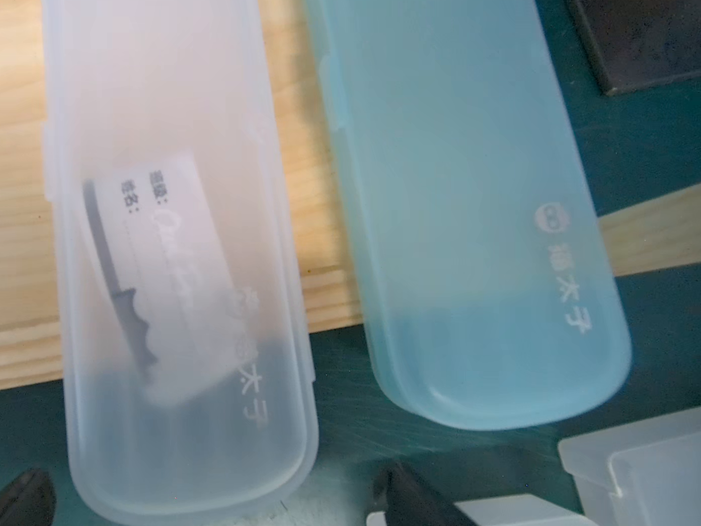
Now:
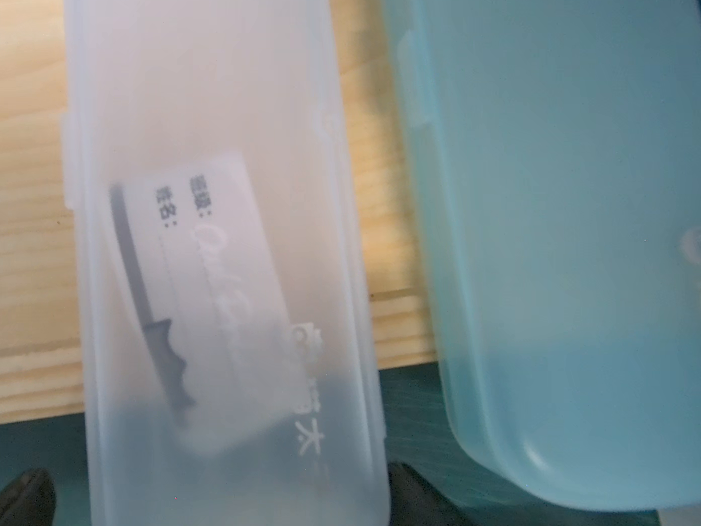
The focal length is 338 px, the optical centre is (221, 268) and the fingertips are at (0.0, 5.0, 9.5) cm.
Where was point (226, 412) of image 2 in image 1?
[183, 365]
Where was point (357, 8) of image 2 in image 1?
[291, 37]
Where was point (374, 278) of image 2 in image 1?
[310, 256]
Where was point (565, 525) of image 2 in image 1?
[485, 467]
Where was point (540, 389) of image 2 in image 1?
[436, 336]
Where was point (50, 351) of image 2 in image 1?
[32, 326]
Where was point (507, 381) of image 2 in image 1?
[410, 330]
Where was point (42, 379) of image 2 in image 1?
[25, 351]
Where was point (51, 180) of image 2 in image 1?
[32, 181]
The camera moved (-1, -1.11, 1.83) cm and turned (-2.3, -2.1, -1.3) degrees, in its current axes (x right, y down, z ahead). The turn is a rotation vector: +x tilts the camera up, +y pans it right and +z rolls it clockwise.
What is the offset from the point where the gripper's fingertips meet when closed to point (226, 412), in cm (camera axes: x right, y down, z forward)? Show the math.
In image 1: (183, 365)
Lens distortion: small
With the camera's turn undone = (183, 365) rotated by (2.3, 2.1, 1.3) degrees = (194, 349)
Shift in y = 349 - 412 = -63 px
Pixels from centre = 349 - 268 = 81 px
Depth = (focal length * move down - pixels from centre * move ahead) / shift = (338 * (-1.11) - 81 * 1.83) / (-63) = (-375.18 - 148.23) / (-63) = -523.41 / (-63) = 8.3 cm
Right of the camera: about 0.1 cm
Down from the camera: about 3.3 cm
Offset = (right, down, depth) - fingertips = (0.1, 3.3, 8.3) - (0.0, 5.0, 9.5) = (0.1, -1.7, -1.2) cm
Would closing now pinch that exact spot? no
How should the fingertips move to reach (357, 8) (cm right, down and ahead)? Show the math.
In image 1: (291, 37)
Lens distortion: small
With the camera's turn undone = (291, 37) rotated by (2.3, 2.1, 1.3) degrees = (312, 16)
Shift in x = 312 - 357 = -45 px
Pixels from centre = 312 - 221 = 91 px
Depth = (focal length * move right - pixels from centre * move ahead) / shift = (338 * (-1) - 91 * 1.83) / (-45) = (-338 - 166.53) / (-45) = -504.53 / (-45) = 11.2 cm
Right of the camera: about 4.5 cm
Down from the camera: about -8.1 cm
Offset = (right, down, depth) - fingertips = (4.5, -8.1, 11.2) - (0.0, 5.0, 9.5) = (4.5, -13.1, 1.7) cm
Would closing now pinch that exact spot? no
